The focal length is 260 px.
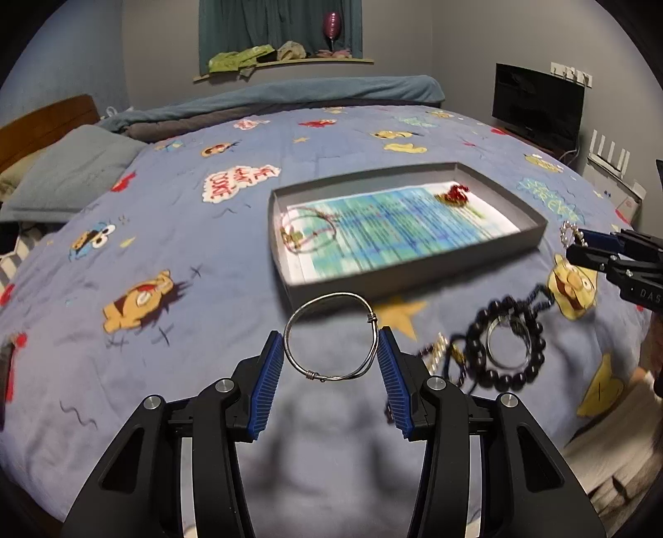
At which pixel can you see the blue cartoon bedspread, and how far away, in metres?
(166, 248), 0.287 metres

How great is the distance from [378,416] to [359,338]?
0.060 meters

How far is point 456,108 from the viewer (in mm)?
1734

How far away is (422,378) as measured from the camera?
79 mm

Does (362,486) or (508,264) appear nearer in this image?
(362,486)

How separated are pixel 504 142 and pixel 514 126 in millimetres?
1027

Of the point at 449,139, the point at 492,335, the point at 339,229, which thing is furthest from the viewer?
the point at 449,139

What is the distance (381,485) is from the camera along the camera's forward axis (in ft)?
0.383

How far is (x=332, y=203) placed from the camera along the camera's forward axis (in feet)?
1.084

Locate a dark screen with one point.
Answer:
(537, 106)

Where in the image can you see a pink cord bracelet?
(309, 230)

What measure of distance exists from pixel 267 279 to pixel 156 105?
2449 mm

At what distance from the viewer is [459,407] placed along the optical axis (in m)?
0.061

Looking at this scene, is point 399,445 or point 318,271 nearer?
point 399,445

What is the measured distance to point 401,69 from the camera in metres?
1.837

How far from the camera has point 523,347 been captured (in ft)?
0.566

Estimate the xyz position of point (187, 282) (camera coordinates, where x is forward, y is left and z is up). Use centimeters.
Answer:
(24.1, 15.4, -1.0)

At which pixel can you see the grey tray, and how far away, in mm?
(414,271), 194 mm

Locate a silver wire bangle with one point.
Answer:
(331,298)

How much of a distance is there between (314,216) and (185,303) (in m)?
0.182

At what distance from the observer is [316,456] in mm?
131

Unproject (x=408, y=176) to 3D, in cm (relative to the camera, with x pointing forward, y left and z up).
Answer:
(34.6, -11.3, 14.3)

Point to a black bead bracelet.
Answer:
(512, 344)
